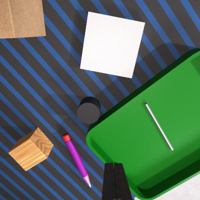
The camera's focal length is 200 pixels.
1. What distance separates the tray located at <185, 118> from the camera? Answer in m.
Around 0.258m
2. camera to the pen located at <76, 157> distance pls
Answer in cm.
Around 27.7cm
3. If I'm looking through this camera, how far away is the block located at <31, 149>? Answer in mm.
Around 250mm
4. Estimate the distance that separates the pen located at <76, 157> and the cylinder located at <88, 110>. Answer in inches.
Around 3.2in
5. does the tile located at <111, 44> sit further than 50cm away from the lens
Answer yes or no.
No
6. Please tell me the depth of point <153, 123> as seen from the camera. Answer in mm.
Around 263mm
